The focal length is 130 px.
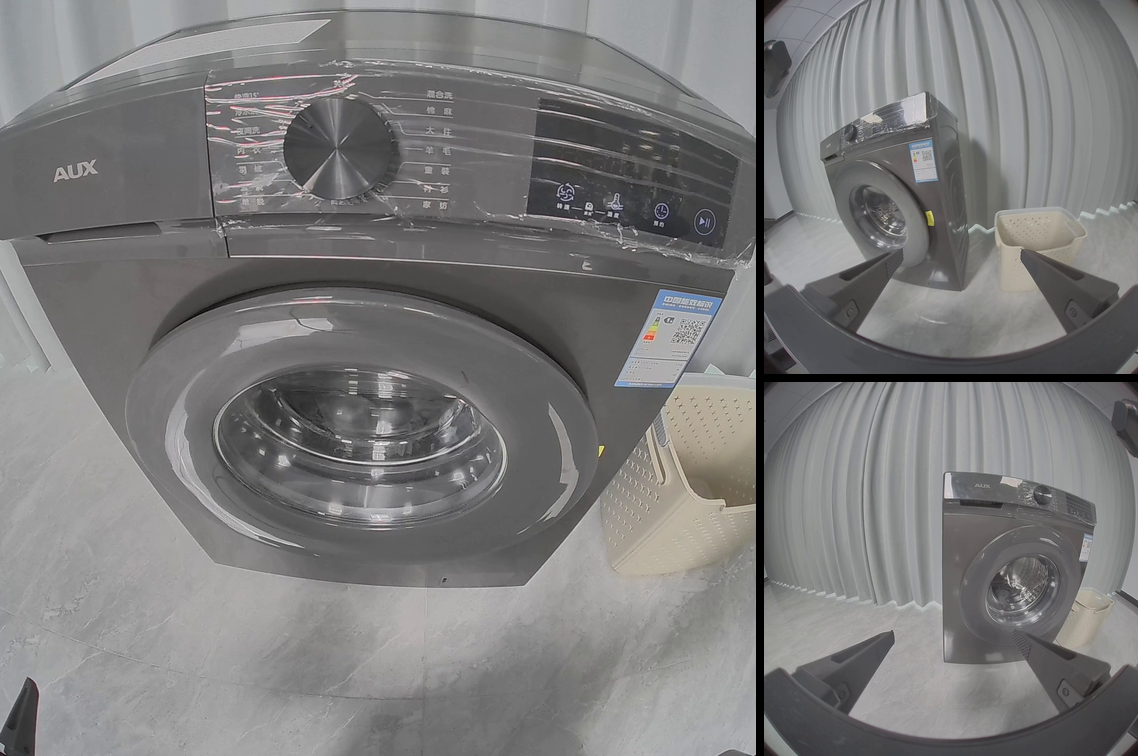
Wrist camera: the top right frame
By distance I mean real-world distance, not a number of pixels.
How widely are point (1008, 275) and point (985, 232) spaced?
20.61 inches

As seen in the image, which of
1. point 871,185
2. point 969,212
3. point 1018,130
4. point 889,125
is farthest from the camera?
point 969,212

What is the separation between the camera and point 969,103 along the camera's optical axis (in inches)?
28.30

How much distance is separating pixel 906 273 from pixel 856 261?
1.885 ft

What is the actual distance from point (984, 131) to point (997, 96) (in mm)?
263

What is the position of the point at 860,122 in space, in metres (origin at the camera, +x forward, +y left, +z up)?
(0.335, 0.296, 0.205)

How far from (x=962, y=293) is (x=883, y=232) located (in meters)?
0.51

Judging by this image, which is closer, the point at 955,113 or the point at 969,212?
the point at 955,113

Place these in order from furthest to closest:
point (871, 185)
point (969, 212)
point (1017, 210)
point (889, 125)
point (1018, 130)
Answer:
point (969, 212) > point (1018, 130) > point (1017, 210) > point (871, 185) > point (889, 125)

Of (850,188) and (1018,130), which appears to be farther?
(1018,130)

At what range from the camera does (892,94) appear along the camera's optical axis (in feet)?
2.42

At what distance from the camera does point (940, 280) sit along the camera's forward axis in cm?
51.8

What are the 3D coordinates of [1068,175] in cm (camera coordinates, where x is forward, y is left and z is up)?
(70.8, -86.9, 8.5)

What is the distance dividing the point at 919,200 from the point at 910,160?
12.0cm

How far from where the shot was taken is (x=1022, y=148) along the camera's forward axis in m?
0.74

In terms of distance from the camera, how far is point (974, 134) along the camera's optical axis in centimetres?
78.3

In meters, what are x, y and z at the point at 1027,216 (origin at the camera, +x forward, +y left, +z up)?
(0.575, -0.394, -0.151)

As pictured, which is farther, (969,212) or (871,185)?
(969,212)

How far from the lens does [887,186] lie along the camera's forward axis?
1.285ft

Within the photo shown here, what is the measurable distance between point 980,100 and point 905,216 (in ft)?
2.53

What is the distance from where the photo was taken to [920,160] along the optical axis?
0.33 metres

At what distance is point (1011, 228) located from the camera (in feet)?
2.00

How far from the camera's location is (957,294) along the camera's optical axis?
1.728ft
